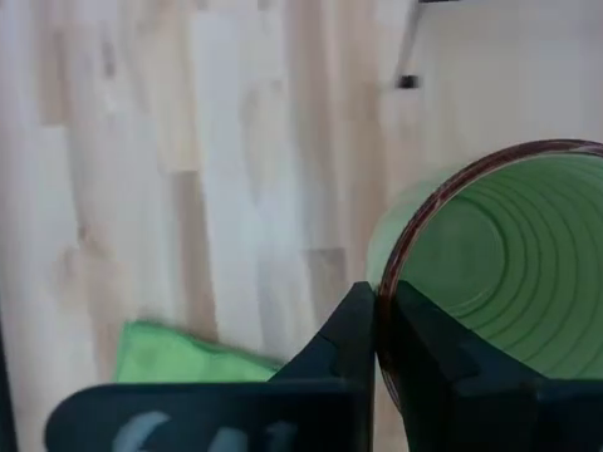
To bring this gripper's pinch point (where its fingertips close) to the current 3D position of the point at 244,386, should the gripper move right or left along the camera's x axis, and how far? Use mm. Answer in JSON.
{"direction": "left", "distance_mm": 26}

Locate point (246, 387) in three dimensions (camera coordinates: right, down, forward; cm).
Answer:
(-0.5, 1.4, 3.6)

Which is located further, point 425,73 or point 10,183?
point 10,183

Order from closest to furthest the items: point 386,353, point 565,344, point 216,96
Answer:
point 386,353 < point 565,344 < point 216,96

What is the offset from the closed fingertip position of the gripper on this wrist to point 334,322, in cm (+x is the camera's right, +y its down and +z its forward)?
(-1.4, -0.1, -2.8)

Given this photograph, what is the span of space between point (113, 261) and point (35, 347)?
0.407ft

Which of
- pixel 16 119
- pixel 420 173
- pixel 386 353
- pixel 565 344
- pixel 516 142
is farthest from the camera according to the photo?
pixel 16 119

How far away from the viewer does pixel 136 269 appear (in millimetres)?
418

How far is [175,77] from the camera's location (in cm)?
40.2

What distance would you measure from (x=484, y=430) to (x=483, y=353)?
2.0 cm

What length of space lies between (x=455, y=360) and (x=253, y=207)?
34.3 centimetres

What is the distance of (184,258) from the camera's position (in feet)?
1.34

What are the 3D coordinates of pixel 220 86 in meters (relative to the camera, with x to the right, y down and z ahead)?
(-0.075, -0.133, 0.395)

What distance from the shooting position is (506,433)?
0.04 metres

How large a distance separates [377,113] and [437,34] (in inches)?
5.99

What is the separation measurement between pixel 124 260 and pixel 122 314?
5.5cm

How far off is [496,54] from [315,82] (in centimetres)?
19.3

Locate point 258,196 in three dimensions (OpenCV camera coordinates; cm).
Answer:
(-4.0, -2.8, 39.5)

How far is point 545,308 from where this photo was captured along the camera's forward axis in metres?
0.14

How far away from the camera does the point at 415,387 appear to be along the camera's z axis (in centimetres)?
7.4

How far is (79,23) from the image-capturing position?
1.357 feet

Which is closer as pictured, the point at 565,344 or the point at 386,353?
the point at 386,353

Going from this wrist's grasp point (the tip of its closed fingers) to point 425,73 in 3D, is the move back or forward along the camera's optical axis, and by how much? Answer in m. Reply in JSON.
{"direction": "forward", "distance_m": 0.115}

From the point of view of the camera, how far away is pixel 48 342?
43.7 centimetres

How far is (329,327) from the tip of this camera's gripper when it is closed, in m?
0.03

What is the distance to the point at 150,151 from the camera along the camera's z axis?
16.11 inches

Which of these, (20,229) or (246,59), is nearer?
(246,59)
